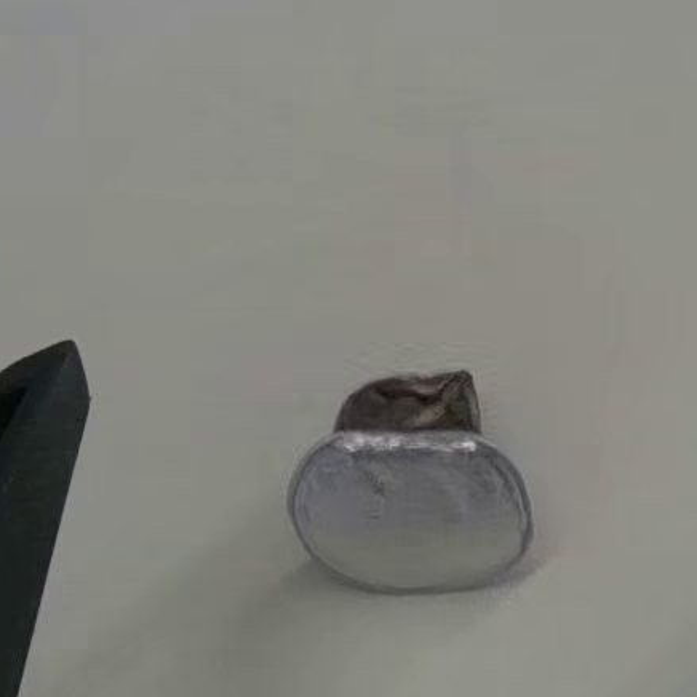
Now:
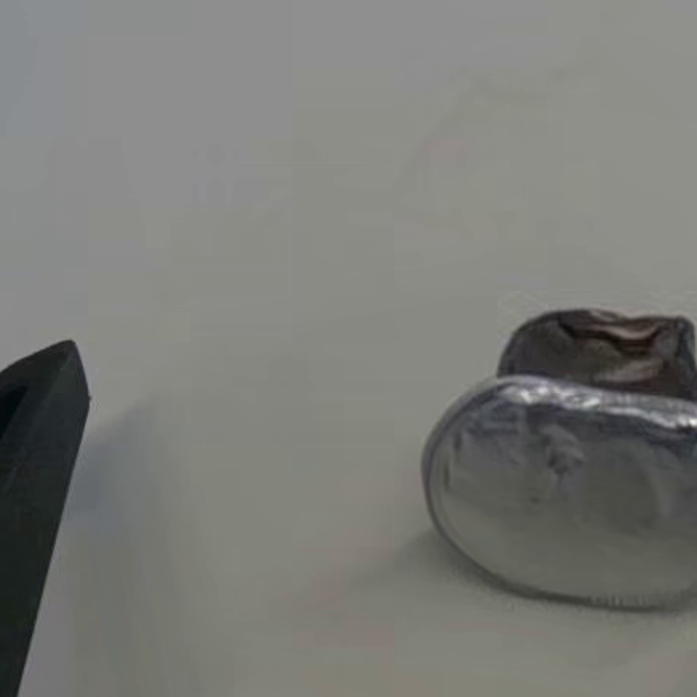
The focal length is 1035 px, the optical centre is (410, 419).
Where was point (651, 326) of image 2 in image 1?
[442, 382]
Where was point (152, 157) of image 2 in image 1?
[55, 306]
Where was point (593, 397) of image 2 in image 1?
[395, 439]
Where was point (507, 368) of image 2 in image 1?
[339, 426]
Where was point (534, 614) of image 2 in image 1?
[394, 606]
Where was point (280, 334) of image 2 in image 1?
[175, 429]
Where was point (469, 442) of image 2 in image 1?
[316, 484]
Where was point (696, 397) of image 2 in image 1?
[470, 427]
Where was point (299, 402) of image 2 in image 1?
[197, 477]
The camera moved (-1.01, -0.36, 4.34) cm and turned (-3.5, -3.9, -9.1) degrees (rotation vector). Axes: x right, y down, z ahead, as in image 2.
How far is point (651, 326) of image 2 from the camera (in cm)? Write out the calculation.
Same point in image 1: (442, 382)
Lens distortion: small
Corrected for the turn = (442, 382) rotated by (3.5, 3.9, 9.1) degrees = (523, 330)
Shift in x = 523 − 651 = -128 px
Pixels from centre = 523 − 410 = 113 px
Depth = (focal length × move right − pixels from centre × move ahead) ÷ shift = (1035 × (-1.01) − 113 × 4.34) ÷ (-128) = (-1045.35 − 490.42) ÷ (-128) = -1535.77 ÷ (-128) = 12.0 cm
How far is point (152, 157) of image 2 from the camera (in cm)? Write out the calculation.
Same point in image 1: (55, 306)
Lens distortion: small
Corrected for the turn = (55, 306) rotated by (3.5, 3.9, 9.1) degrees = (156, 196)
Shift in y = 196 − 157 = 39 px
Pixels from centre = 196 − 419 = -223 px
Depth = (focal length × move down − pixels from centre × move ahead) ÷ shift = (1035 × (-0.36) − (-223) × 4.34) ÷ 39 = (-372.6 − (-967.82)) ÷ 39 = 595.22 ÷ 39 = 15.3 cm
